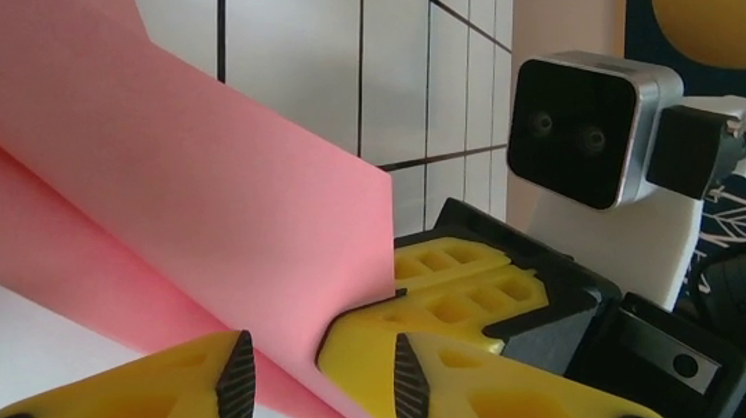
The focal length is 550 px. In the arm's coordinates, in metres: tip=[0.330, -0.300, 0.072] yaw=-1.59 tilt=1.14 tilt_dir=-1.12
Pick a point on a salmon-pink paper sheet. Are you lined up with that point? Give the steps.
Salmon-pink paper sheet: at (261, 224)
Going straight down, the gripper lands at: (93, 308)
Gap right in the image ≈ 0.012 m
Gap up in the image ≈ 0.019 m
Image right, in the arm's axes = (cos(yaw), sin(yaw)) = (cos(-1.59), sin(-1.59)) = (-0.019, -1.000)
Image up, in the arm's axes = (-sin(yaw), cos(yaw)) = (1.000, -0.019)
Move = gap right · image right + gap up · image up = 0.012 · (-0.019, -1.000) + 0.019 · (1.000, -0.019) = (0.019, -0.012) m
Target = tip + move = (0.330, -0.300) + (0.019, -0.012) = (0.349, -0.312) m
Length of the move = √(0.019² + (-0.012)²) = 0.022 m
Lined up (within 0.02 m)? 0.022 ≥ 0.02, so no
